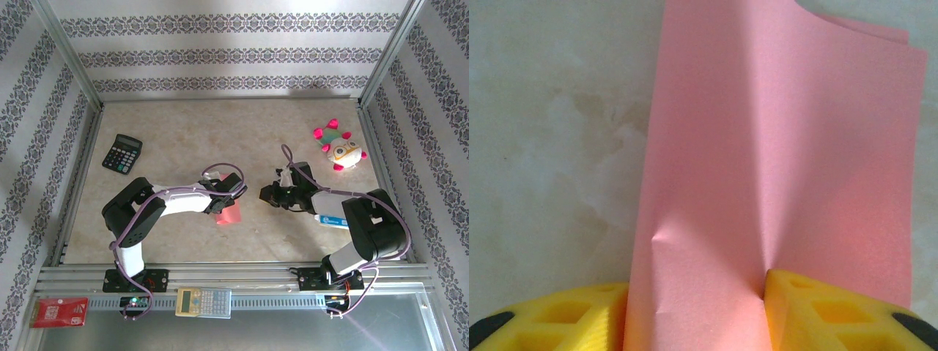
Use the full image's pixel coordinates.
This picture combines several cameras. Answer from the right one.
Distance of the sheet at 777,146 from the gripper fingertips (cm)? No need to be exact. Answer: 5
